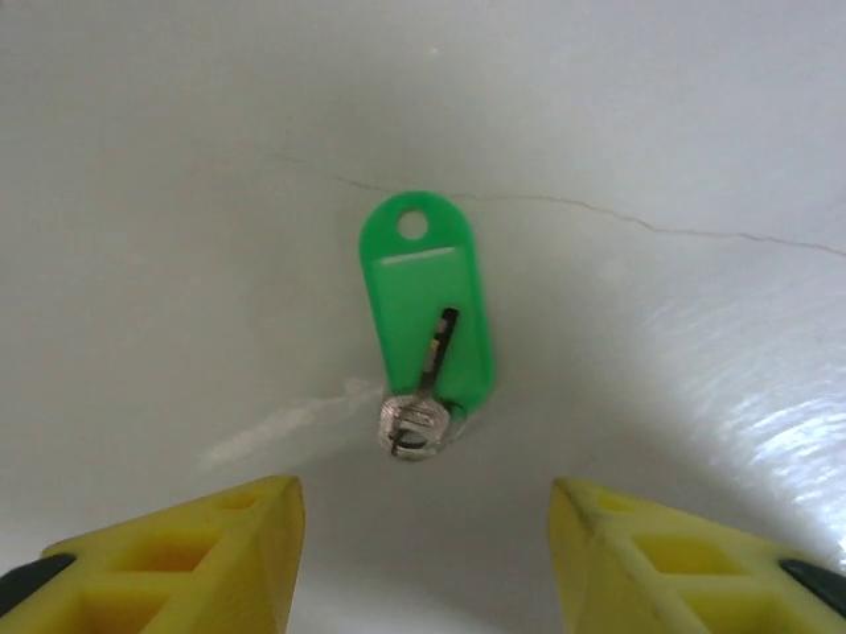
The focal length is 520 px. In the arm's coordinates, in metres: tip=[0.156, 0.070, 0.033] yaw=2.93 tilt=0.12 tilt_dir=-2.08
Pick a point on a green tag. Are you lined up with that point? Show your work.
Green tag: at (421, 276)
Going straight down, the gripper lands at: (423, 433)
Error right in the picture ≈ -0.001 m
Error up in the picture ≈ 0.037 m
Picture right, in the arm's axes = (cos(yaw), sin(yaw)) = (cos(2.93), sin(2.93)) = (-0.978, 0.210)
Picture up, in the arm's axes = (-sin(yaw), cos(yaw)) = (-0.210, -0.978)
Move = error right × picture right + error up × picture up = -0.001 × (-0.978, 0.210) + 0.037 × (-0.210, -0.978) = (-0.007, -0.036) m
New position = tip + move = (0.156, 0.070) + (-0.007, -0.036) = (0.149, 0.034) m
Length of the move = √((-0.007)² + (-0.036)²) = 0.037 m
Lined up (within 0.02 m)? 0.037 ≥ 0.02, so no
